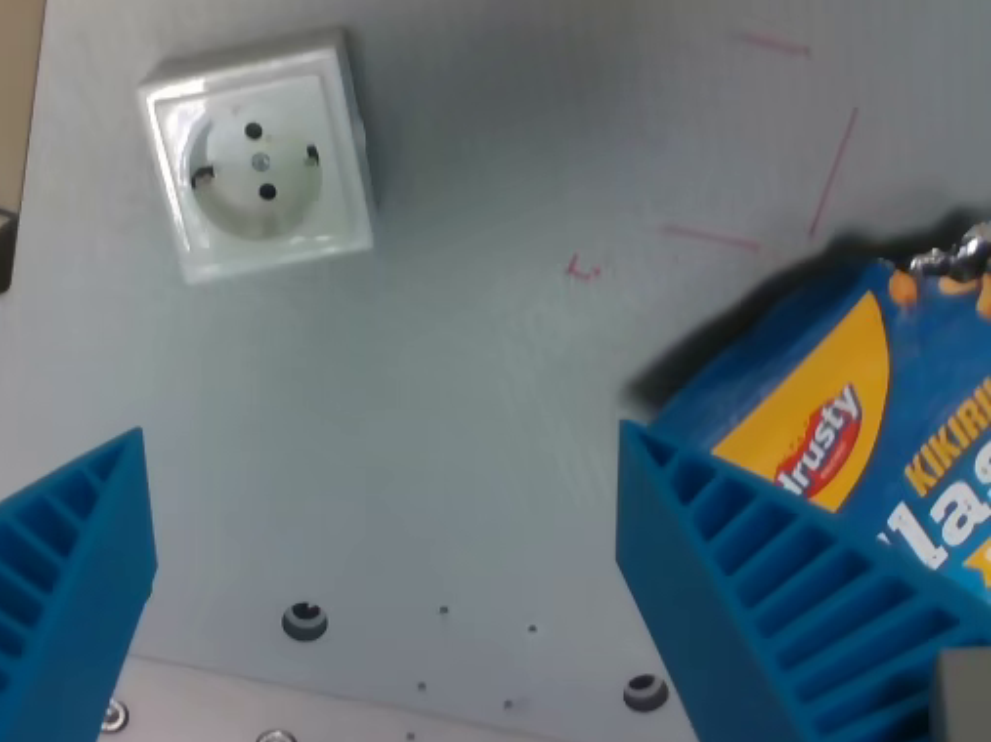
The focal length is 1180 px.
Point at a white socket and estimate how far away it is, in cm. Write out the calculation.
Position in the image: (255, 131)
Edges: (239, 53), (281, 264)
Apparent size = √((281 - 239)² + (264 - 53)²) = 215 px
True size ≈ 6.5 cm
Distance from the camera = focal length · true size / apparent size = 1180 · 6.5 / 215 = 35.7 cm
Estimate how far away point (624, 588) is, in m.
0.46
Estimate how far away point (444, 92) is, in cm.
39.6
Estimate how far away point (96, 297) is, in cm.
42.3
